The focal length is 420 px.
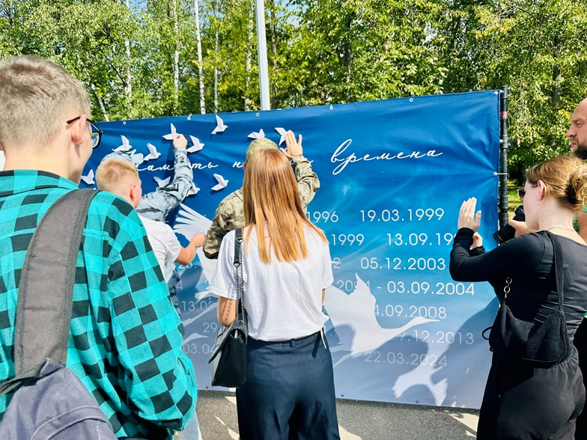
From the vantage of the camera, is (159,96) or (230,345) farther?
(159,96)

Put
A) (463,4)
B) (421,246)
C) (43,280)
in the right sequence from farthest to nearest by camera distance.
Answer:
(463,4), (421,246), (43,280)

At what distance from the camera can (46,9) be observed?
1423 centimetres

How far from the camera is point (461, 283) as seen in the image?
3016mm

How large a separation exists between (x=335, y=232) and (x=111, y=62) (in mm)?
15739

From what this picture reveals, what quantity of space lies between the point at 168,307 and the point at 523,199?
1686mm

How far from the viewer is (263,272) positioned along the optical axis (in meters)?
1.80

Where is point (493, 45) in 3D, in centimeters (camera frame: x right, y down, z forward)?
(599, -525, 1272)

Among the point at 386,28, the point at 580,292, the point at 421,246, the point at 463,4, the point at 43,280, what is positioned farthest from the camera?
the point at 463,4

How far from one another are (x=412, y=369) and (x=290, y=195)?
1.98 metres

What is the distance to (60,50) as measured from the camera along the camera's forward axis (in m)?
15.1

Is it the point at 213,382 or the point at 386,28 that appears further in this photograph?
the point at 386,28

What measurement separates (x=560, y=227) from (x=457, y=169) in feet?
4.17

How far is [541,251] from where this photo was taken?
64.9 inches

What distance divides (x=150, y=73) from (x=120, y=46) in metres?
1.46

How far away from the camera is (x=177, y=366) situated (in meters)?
1.00

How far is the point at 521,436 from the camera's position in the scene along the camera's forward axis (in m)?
1.70

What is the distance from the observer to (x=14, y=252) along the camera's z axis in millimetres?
855

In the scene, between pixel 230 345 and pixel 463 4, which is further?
pixel 463 4

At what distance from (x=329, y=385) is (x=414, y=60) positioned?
615 inches

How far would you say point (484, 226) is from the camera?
2.91 meters

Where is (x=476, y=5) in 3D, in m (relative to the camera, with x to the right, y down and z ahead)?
(6.89, -8.07, 15.95)

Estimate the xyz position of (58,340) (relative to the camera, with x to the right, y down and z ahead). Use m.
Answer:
(-0.45, 0.23, 0.80)
